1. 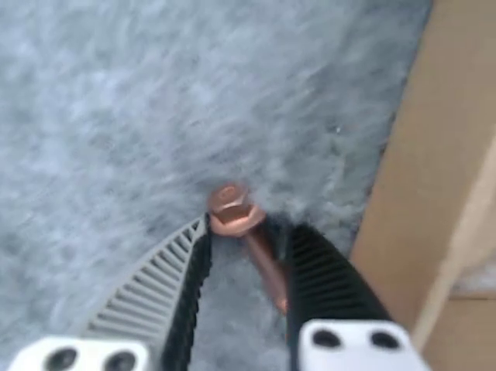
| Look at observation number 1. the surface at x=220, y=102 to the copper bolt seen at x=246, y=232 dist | 4.2 centimetres |
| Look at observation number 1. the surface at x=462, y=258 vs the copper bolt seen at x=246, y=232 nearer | The surface at x=462, y=258 |
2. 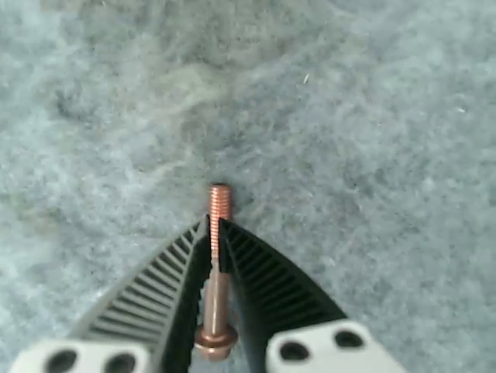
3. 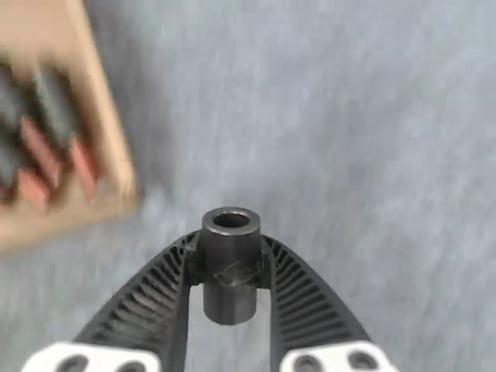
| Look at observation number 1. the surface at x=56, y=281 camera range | 12.3 centimetres |
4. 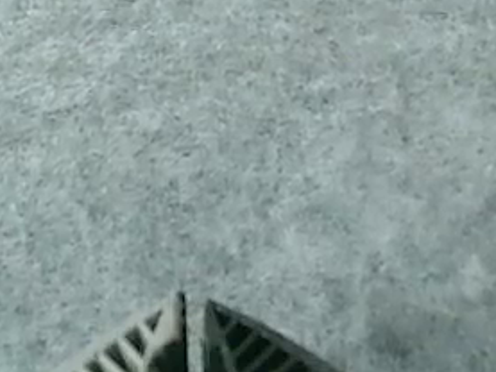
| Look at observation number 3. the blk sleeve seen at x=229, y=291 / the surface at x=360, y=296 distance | 10.0 centimetres |
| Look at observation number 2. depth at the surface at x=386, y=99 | 14.0 centimetres |
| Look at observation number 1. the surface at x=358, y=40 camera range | 10.9 centimetres |
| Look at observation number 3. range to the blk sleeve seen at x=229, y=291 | 11.1 centimetres |
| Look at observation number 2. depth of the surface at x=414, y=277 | 15.4 centimetres |
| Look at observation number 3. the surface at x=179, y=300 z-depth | 9.4 centimetres |
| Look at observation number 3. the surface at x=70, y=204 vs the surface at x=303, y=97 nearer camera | The surface at x=70, y=204 |
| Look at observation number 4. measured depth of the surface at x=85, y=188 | 21.6 centimetres |
